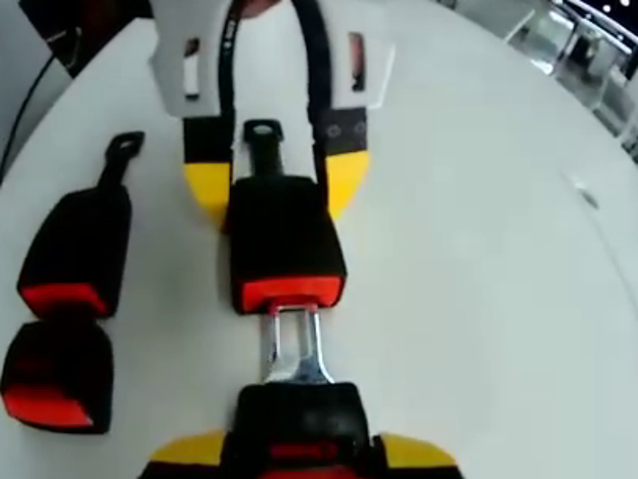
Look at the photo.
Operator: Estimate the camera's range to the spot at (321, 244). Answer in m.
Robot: 0.15 m from the camera.
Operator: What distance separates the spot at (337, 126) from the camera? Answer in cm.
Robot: It's roughly 14 cm from the lens.
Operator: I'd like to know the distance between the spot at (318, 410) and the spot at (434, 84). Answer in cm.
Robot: Just about 42 cm.
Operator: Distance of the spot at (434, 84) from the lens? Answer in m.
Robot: 0.39 m from the camera.
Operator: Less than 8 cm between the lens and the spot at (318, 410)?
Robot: No
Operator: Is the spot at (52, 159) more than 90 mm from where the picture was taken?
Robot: Yes
